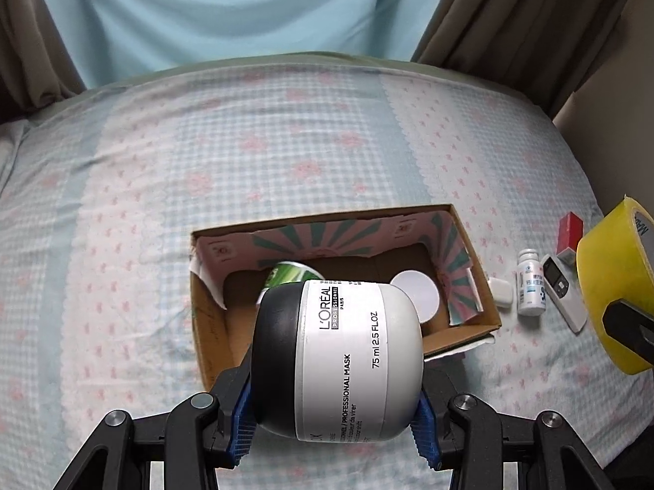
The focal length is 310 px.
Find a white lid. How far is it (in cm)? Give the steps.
Position in the image: (421, 288)
Edge pixels: (403, 271), (435, 313)
Size in the image = √((435 - 403)² + (313 - 271)²) = 53 px
Actual size ≈ 6.6 cm
Depth = focal length · actual size / size in the image = 310 · 6.6 / 53 = 38.6 cm
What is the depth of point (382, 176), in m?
0.48
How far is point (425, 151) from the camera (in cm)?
52.8
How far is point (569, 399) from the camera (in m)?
0.37
